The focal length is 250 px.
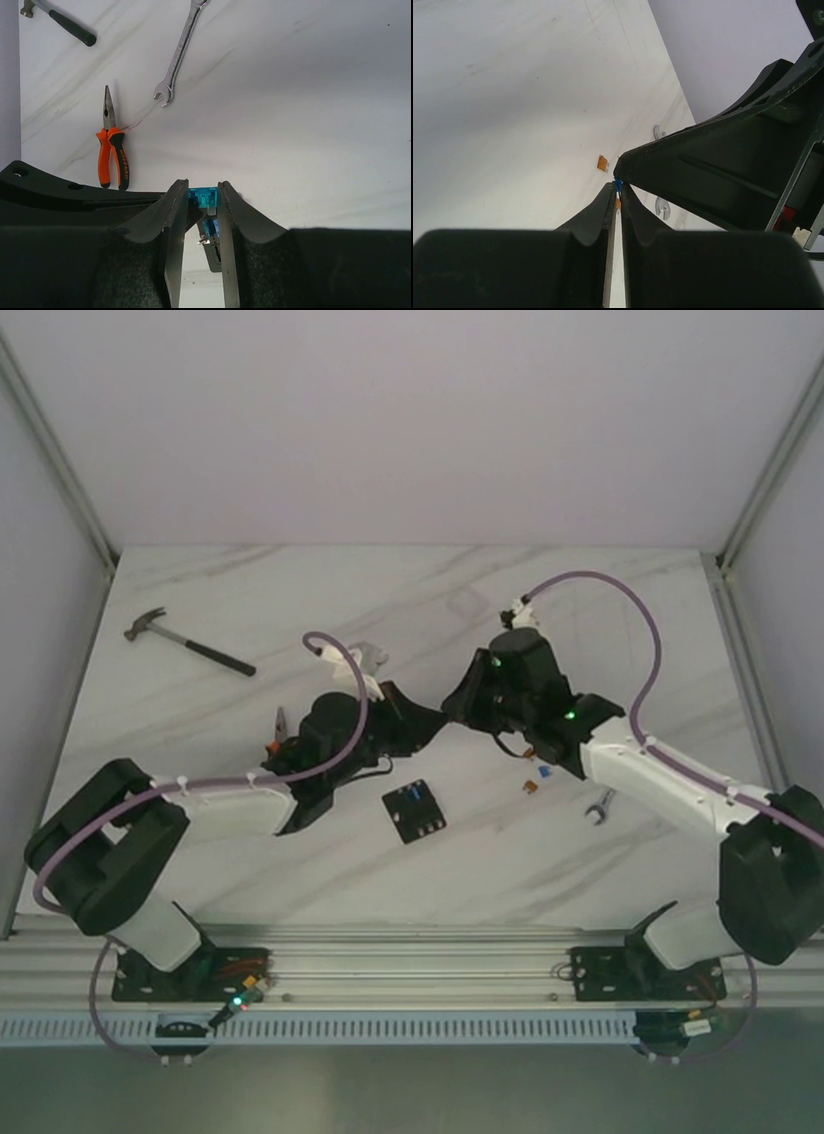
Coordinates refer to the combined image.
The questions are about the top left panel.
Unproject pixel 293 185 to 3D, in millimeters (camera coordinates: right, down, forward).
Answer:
(89, 31, 259)

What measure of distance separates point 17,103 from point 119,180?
1.464 feet

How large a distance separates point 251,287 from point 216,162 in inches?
9.91

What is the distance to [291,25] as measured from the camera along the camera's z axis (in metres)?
0.25

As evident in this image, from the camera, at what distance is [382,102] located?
0.701 ft

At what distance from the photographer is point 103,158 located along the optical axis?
0.41m

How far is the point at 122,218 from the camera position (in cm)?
14.0

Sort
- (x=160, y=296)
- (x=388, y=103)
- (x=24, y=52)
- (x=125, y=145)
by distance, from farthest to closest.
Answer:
(x=24, y=52), (x=125, y=145), (x=388, y=103), (x=160, y=296)

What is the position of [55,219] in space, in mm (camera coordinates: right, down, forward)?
(-77, 32, 126)

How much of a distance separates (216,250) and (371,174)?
7.40 inches

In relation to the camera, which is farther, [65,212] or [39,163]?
[39,163]

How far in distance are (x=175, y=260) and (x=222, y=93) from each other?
9.52 inches

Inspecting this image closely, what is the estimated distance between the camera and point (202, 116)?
1.028 feet

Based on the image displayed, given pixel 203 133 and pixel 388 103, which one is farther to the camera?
pixel 203 133

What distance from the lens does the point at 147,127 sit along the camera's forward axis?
1.202 feet

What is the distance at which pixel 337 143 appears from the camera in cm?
23.5

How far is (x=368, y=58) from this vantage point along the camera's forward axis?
217mm
